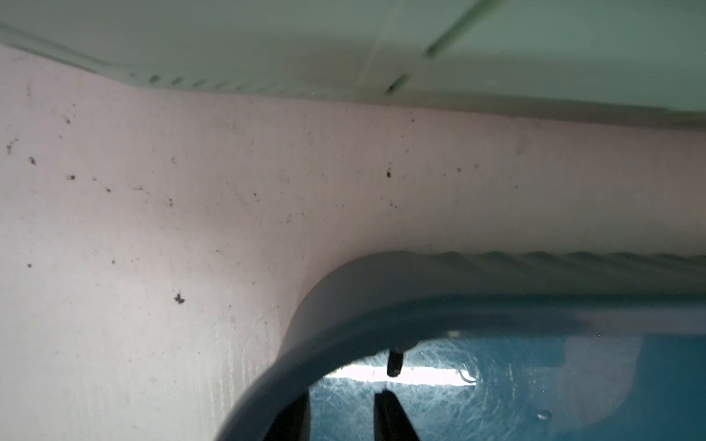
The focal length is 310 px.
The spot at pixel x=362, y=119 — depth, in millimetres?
104 mm
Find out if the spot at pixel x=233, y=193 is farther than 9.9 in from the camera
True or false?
false
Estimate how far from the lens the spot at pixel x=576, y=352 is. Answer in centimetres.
13.1 cm
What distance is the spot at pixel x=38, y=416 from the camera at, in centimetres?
11.8 cm
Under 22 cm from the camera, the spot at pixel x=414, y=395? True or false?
true
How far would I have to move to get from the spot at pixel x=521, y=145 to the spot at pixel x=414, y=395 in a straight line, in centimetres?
10.1 cm
